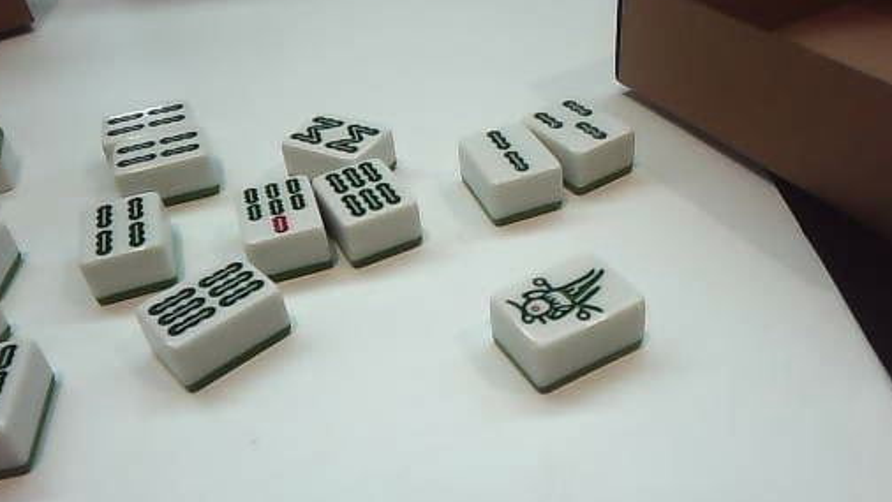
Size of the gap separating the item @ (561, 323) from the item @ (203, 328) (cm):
7.6 cm
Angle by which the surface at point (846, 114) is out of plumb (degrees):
1 degree
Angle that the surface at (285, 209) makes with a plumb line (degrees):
90 degrees
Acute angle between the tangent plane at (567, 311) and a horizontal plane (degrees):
1 degree
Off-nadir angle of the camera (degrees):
52 degrees
